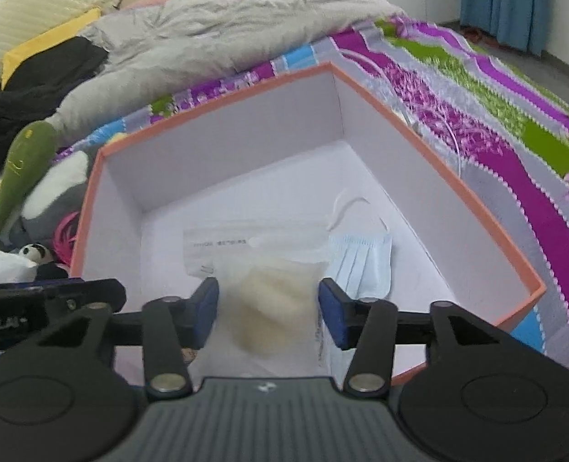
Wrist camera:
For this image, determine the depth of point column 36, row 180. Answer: 37.3 cm
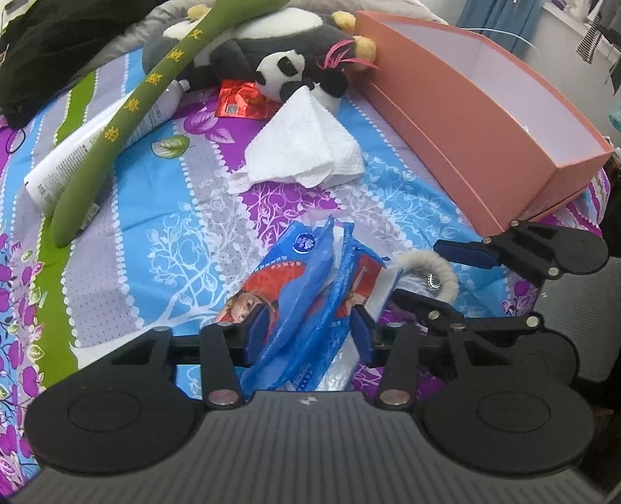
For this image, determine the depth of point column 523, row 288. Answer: 23.8 cm
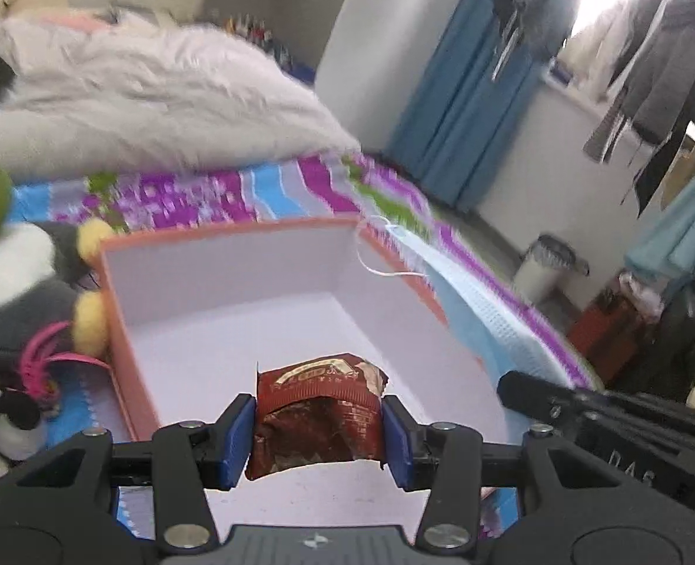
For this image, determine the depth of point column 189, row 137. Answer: 65.8 cm
